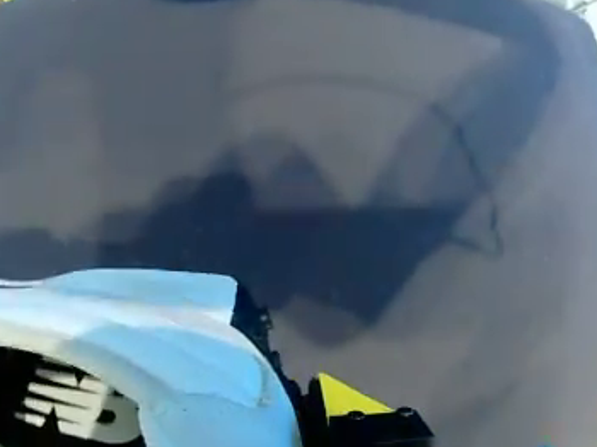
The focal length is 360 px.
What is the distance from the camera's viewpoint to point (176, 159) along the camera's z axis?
27.6cm

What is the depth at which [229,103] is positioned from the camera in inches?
11.20

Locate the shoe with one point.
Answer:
(53, 335)

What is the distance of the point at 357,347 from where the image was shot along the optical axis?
30.1cm

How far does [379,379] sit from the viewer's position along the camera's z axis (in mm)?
304

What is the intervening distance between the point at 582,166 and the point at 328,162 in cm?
36.1

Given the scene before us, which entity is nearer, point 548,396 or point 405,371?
point 405,371

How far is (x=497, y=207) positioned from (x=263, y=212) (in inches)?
9.35

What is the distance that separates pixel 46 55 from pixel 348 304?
36.4 cm

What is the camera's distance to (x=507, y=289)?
334 millimetres

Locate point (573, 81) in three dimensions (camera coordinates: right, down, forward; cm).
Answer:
(39.0, -20.6, 37.1)

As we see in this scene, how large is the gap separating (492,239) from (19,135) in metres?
0.466

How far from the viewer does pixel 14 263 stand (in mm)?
245

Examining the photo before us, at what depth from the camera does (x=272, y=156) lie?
11.43 inches

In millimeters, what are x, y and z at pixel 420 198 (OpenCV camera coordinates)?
(111, -23, 315)

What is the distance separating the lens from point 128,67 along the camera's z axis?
10.56 inches

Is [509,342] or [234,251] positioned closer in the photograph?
[234,251]

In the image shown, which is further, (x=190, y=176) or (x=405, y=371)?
(x=405, y=371)
